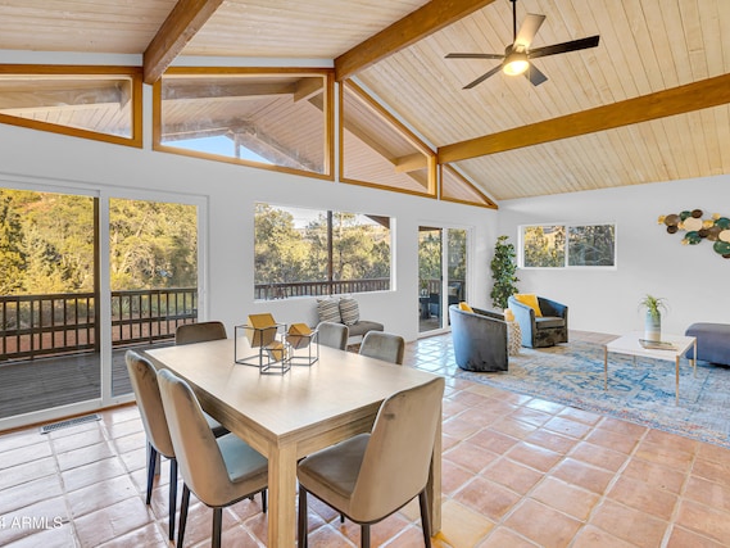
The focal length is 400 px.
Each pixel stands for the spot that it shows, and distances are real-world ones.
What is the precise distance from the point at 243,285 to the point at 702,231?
6540mm

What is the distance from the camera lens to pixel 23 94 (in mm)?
3255

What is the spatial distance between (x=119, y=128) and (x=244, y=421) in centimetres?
336

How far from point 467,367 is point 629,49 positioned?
380 cm

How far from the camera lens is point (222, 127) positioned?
14.4 feet

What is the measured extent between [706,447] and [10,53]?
5867mm

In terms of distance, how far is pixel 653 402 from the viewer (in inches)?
137

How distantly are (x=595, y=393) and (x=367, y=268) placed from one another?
3334 millimetres

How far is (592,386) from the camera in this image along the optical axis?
3.91 metres

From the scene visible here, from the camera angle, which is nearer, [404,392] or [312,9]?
[404,392]

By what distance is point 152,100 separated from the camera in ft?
12.7

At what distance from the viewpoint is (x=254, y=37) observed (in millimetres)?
4017

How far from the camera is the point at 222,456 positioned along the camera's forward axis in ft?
5.51

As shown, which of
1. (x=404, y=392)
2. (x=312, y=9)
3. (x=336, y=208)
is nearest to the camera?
(x=404, y=392)

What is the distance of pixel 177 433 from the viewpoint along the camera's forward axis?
156 cm

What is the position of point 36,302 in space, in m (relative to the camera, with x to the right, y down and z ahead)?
(-2.62, 0.22, 3.29)

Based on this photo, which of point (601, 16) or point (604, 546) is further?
point (601, 16)

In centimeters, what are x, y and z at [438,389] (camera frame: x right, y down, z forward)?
(28, 45, 153)

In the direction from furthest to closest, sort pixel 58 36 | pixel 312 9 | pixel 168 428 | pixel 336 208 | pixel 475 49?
pixel 336 208
pixel 475 49
pixel 312 9
pixel 58 36
pixel 168 428

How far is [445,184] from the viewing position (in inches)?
276

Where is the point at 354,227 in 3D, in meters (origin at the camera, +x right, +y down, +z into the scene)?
(-0.14, -0.67, 5.78)

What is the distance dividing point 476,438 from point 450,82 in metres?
4.30

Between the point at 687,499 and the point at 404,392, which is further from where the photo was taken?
the point at 687,499
